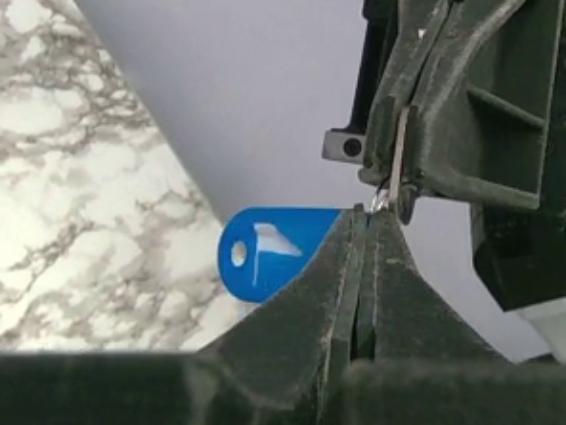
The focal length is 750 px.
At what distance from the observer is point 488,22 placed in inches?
6.74

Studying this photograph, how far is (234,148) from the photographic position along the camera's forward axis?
92.0cm

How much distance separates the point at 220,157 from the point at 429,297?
33.28 inches

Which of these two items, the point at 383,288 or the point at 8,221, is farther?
the point at 8,221

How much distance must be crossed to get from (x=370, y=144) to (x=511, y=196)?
6.0cm

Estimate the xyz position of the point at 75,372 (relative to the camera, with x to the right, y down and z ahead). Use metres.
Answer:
(-0.009, 0.007, 0.036)

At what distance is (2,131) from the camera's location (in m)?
0.761

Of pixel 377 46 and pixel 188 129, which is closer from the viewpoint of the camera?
pixel 377 46

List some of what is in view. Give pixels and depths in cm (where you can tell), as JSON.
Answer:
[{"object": "small blue keyring", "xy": [266, 249]}, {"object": "thin silver key", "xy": [400, 163], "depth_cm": 14.4}]

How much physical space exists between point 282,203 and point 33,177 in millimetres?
285

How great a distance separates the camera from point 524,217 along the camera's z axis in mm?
317

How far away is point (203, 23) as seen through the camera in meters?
0.872

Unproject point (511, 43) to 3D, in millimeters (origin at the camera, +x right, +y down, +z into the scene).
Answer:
(64, -48, 202)

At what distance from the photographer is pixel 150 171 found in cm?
87.8

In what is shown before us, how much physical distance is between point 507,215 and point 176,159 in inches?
25.29

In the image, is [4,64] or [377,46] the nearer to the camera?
[377,46]

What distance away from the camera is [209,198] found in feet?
3.152

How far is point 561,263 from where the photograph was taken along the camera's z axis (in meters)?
0.327
